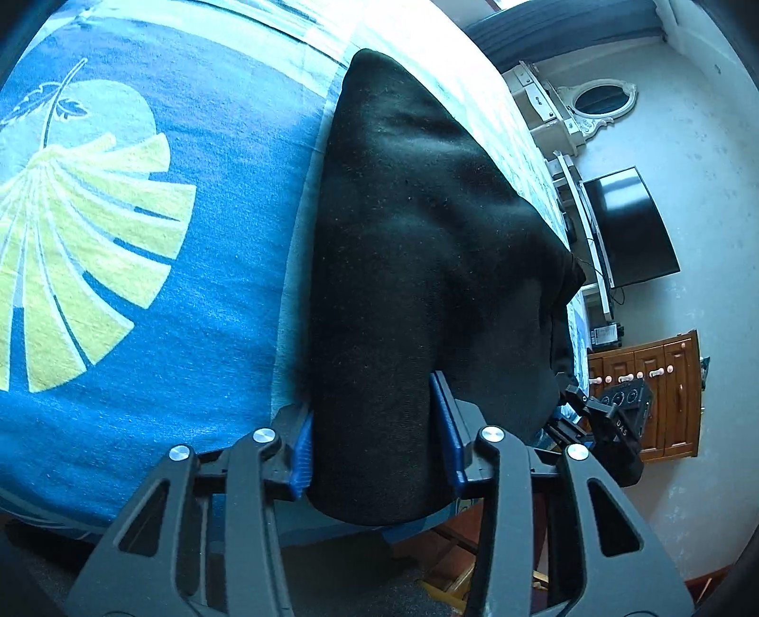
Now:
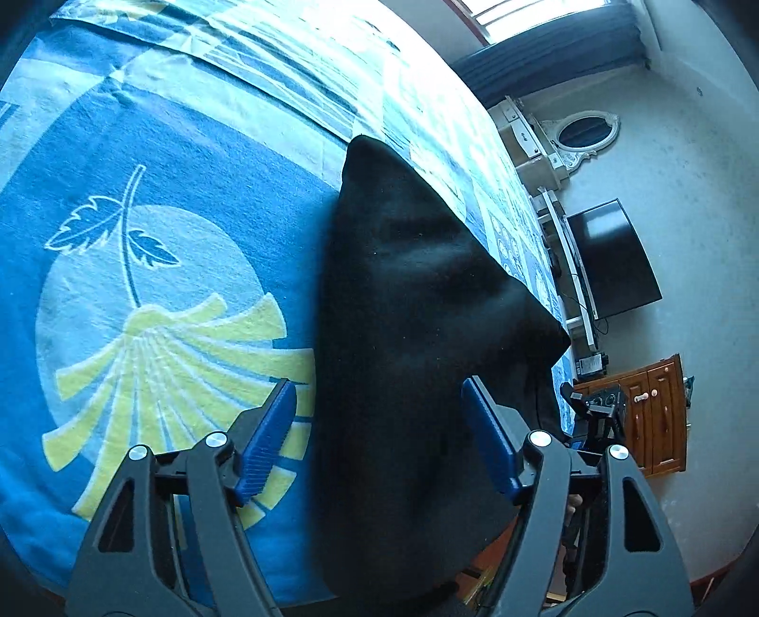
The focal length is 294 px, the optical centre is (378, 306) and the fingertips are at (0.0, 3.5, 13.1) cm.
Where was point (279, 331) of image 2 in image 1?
[160, 165]
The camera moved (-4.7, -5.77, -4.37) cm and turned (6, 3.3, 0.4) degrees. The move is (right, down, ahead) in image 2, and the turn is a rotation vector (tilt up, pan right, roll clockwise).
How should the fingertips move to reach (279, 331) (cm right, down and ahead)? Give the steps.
Match in image 1: (160, 165)
Lens distortion: too large to triangulate
Depth by eye ≈ 12.5 cm
Right of the camera ≈ -4.4 cm
Down from the camera ≈ 1.1 cm
Offset = (right, down, depth) - fingertips = (-4.4, 1.1, 12.5) - (0.0, 3.5, 13.1) = (-4.4, -2.4, -0.6) cm
Is that point where the fingertips would close? no
